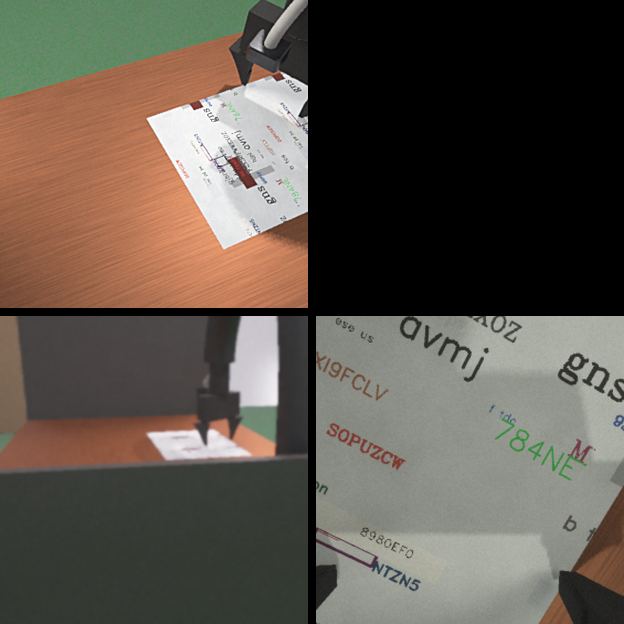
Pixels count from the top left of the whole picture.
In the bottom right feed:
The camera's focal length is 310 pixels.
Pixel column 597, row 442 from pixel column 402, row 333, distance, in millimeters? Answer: About 82 millimeters
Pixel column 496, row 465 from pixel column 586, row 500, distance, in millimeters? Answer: About 38 millimeters
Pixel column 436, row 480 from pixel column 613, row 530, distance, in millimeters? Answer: About 73 millimeters
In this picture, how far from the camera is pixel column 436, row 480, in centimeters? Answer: About 12.1 centimeters
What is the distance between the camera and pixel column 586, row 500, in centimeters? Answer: About 12.2 centimeters
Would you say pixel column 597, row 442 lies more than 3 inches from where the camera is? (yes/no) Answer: Yes
